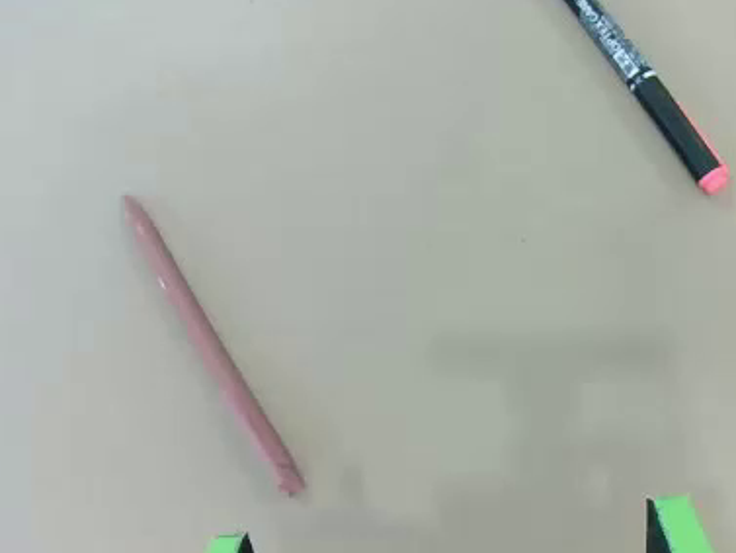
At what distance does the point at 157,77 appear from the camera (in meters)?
0.309

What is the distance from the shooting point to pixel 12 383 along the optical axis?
0.302 metres

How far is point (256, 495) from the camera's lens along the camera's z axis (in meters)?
0.261

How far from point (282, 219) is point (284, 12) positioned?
0.095 metres

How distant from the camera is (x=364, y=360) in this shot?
26.0 centimetres

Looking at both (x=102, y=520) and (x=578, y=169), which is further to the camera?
(x=102, y=520)

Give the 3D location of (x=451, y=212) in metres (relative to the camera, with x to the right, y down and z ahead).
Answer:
(0.031, -0.024, 0.261)

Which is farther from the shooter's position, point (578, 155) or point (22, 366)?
point (22, 366)

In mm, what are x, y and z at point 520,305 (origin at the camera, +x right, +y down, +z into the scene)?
(54, 10, 248)

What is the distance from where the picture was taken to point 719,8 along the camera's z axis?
0.248 meters

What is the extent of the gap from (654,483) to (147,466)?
7.78 inches

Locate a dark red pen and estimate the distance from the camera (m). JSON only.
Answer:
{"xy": [207, 346], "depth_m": 0.274}

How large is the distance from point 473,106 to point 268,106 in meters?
0.085

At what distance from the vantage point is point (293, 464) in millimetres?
260

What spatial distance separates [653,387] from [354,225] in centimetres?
12.5

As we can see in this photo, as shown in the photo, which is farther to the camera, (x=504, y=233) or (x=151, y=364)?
(x=151, y=364)

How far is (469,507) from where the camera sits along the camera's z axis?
9.44 inches

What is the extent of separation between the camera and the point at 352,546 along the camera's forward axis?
248 millimetres
